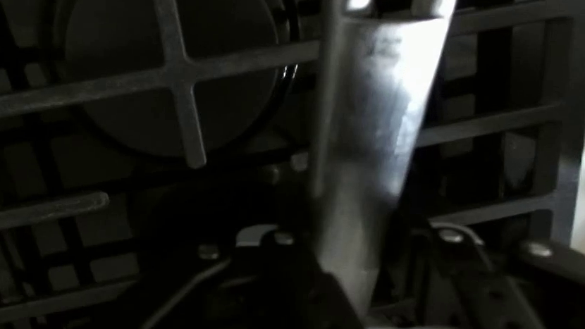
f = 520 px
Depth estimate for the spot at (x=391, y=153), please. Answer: Roughly 14.2 centimeters from the viewpoint.
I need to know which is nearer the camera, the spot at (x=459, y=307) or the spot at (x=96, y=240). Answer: The spot at (x=459, y=307) sits closer.
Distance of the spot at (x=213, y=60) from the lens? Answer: 21.6 centimeters.
